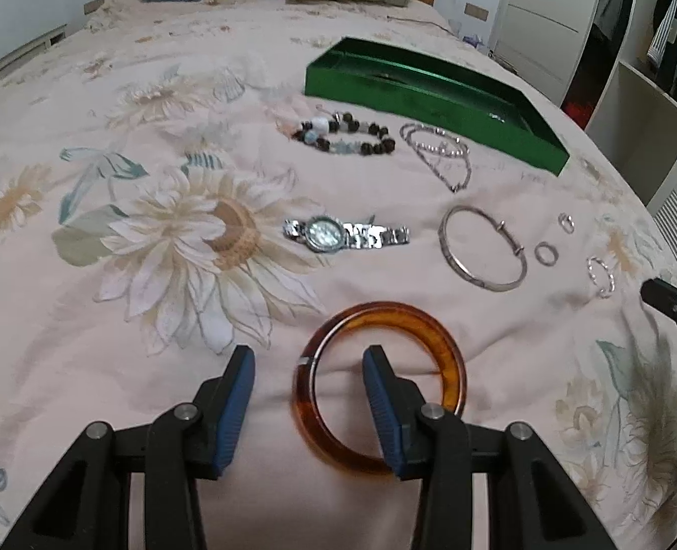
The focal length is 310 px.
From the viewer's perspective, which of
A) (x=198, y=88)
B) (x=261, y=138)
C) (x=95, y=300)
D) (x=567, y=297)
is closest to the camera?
(x=95, y=300)

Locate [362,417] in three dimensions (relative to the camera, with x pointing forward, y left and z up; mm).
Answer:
(120, -11, -59)

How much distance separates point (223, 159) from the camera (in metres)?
0.194

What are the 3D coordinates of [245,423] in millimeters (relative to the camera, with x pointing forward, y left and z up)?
(109, 36, -59)

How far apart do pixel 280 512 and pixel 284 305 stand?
0.090 m

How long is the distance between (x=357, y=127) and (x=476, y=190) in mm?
109

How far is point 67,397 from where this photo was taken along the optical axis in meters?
0.089

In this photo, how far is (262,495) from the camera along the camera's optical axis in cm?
9.4

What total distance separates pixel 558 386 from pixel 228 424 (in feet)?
0.566

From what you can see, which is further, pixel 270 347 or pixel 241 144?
pixel 241 144

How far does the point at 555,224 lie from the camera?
219 mm

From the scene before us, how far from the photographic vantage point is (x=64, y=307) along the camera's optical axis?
4.32 inches

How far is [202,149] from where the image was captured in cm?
19.7

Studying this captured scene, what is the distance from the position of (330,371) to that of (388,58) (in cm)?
47.8

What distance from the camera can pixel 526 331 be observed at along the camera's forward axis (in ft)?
0.511

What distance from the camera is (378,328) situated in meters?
0.141

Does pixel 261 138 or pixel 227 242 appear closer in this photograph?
pixel 227 242

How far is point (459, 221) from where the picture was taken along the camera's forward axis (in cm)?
19.9

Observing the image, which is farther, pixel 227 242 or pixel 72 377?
pixel 227 242

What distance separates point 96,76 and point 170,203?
430 millimetres

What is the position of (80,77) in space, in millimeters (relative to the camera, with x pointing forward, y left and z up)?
(316, 450, 358)

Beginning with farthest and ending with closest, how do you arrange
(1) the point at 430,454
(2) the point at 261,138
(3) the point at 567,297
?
(2) the point at 261,138
(3) the point at 567,297
(1) the point at 430,454

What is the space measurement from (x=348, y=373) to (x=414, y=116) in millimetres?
261
